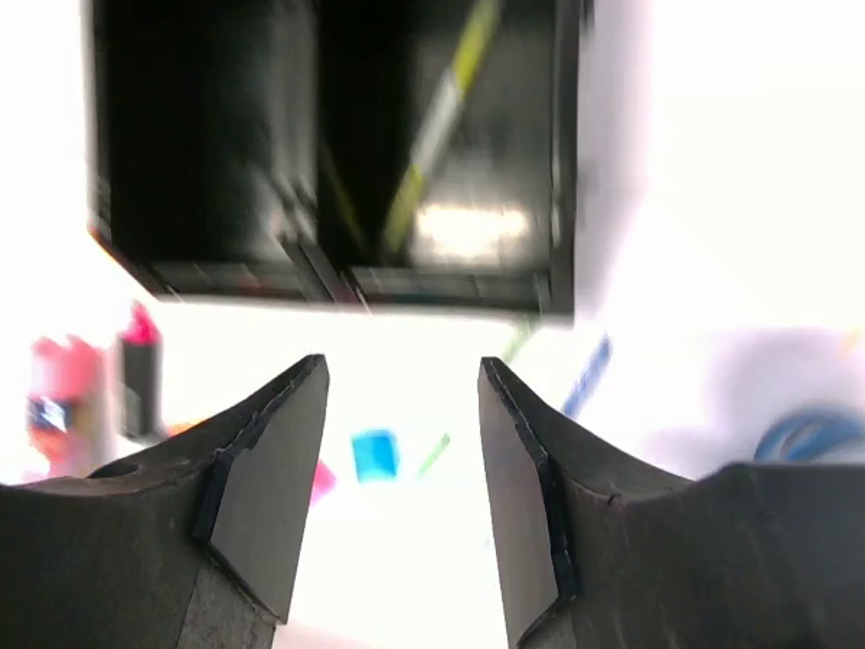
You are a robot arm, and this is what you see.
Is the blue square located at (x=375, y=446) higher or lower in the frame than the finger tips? Lower
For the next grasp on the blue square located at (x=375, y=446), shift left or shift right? Left
